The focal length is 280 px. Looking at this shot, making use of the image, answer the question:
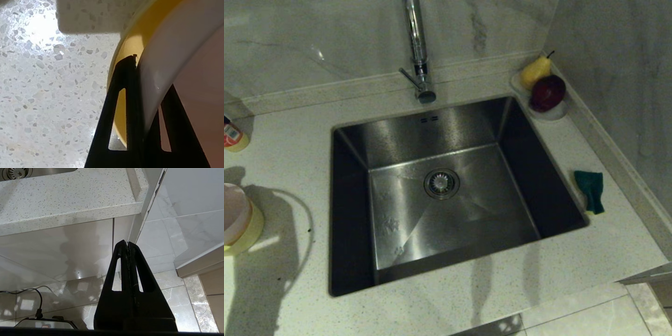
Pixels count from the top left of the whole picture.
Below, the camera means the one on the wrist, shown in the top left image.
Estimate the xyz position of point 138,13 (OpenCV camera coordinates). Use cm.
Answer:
(1.4, -3.8, 15.0)

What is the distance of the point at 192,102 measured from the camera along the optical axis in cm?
16.2

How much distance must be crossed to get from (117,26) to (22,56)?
5.9 centimetres

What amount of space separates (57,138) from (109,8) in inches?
3.81

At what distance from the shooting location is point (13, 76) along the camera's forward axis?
0.564ft

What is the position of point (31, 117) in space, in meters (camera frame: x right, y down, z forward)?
(-0.053, 0.022, 0.186)

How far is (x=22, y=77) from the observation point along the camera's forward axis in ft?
0.566

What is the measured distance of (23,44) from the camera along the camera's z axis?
0.533 feet

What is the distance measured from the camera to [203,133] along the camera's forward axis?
6.42 inches

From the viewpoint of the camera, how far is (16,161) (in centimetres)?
20.5

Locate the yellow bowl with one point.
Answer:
(160, 2)

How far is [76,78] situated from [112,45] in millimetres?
31

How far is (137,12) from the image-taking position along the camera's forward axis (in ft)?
0.503

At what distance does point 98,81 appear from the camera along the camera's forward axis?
17.8 cm

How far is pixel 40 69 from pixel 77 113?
3.9 cm
